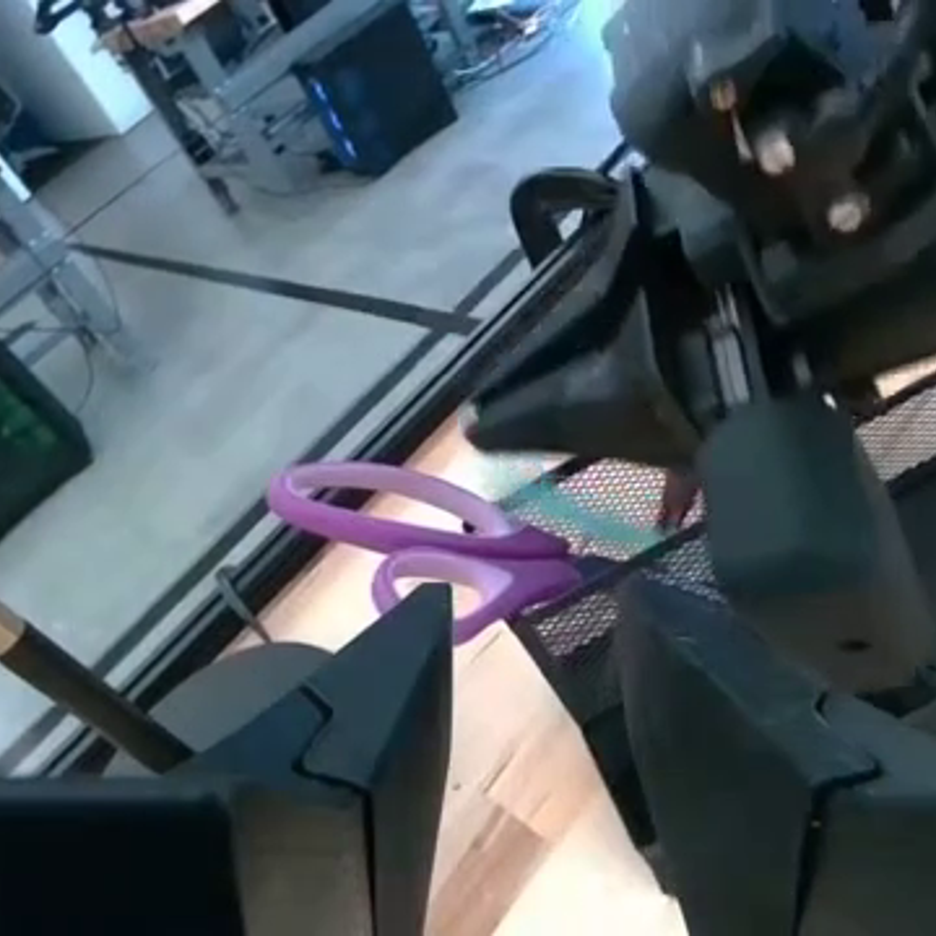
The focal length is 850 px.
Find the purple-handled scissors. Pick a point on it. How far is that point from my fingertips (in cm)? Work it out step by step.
Where the fingertips would meet: at (541, 622), depth ≈ 11.0 cm
Purple-handled scissors: at (404, 529), depth ≈ 25.0 cm
Ahead = object depth - fingertip depth = 25.0 - 11.0 = 14.0 cm
Right of the fingertips ≈ -2.8 cm
Down from the fingertips ≈ -0.3 cm
Distance = √(ahead² + right² + down²) = √(14.0² + (-2.8)² + (-0.3)²) = 14.3 cm
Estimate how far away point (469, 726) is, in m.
0.36
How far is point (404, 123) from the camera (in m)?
3.23
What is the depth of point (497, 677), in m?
0.37
